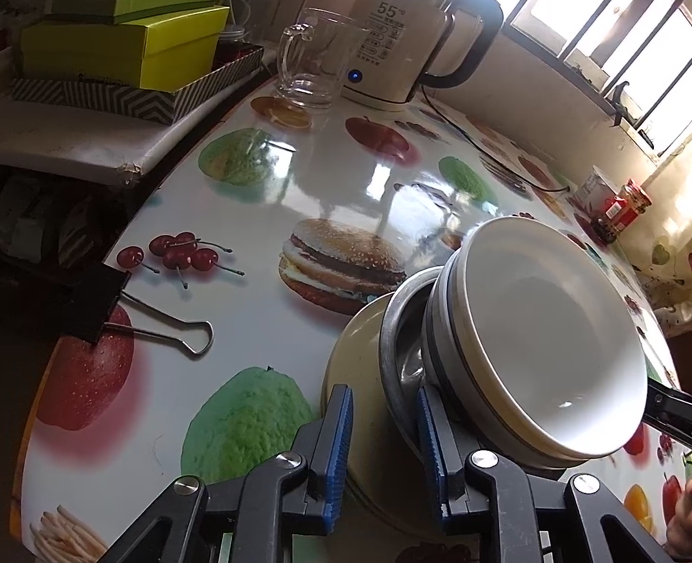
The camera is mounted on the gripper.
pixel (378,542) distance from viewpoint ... 13 cm.
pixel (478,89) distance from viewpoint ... 58 cm.
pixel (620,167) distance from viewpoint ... 62 cm.
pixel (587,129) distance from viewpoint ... 58 cm.
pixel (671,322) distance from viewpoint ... 54 cm.
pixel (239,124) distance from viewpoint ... 30 cm.
